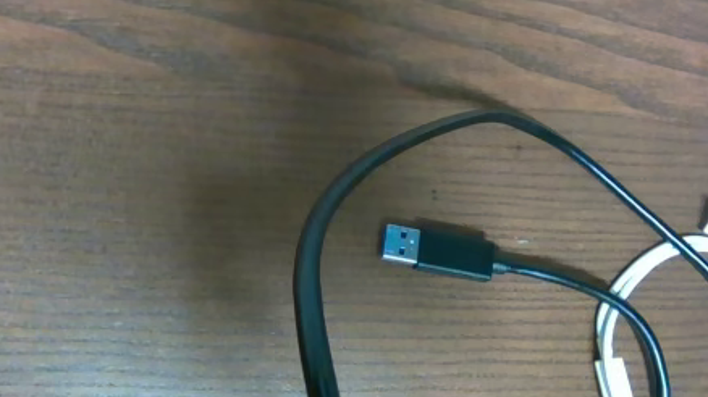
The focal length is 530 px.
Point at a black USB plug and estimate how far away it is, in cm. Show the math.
Location: (429, 249)
Edges: (381, 242), (495, 261)
Apparent size = sqrt((495 - 381)**2 + (261 - 242)**2) = 116 px
Actual size ~ 4.2 cm
Depth = focal length * actual size / apparent size = 530 * 4.2 / 116 = 19.2 cm
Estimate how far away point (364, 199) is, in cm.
18.5
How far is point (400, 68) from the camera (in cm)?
19.1
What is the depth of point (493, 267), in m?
0.190
